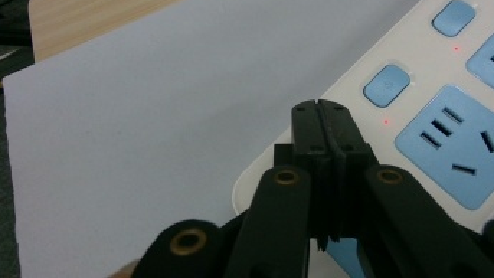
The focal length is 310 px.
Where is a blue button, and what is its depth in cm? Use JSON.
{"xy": [457, 15], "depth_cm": 12.8}
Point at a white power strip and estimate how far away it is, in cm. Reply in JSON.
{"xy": [464, 91], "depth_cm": 11.6}
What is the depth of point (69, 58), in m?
0.181
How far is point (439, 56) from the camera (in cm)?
12.2
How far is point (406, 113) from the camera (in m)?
0.116
